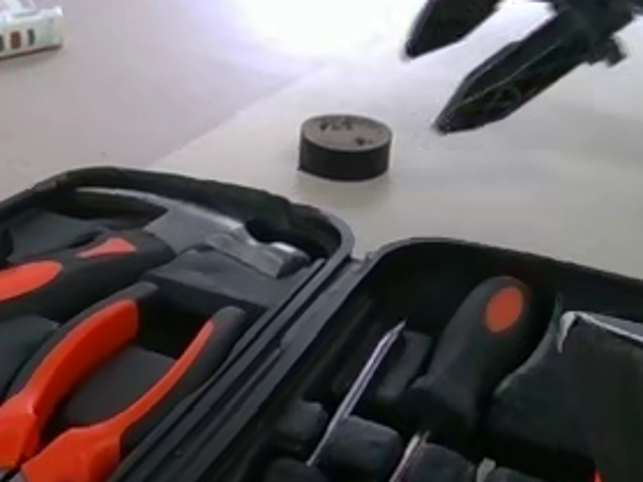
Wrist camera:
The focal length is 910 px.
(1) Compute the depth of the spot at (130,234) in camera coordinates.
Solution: 35.0 cm
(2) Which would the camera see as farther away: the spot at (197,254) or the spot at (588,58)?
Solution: the spot at (588,58)
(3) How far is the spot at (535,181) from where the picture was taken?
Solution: 48.3 cm
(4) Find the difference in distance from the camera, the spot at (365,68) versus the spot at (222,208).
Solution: 26.9 cm
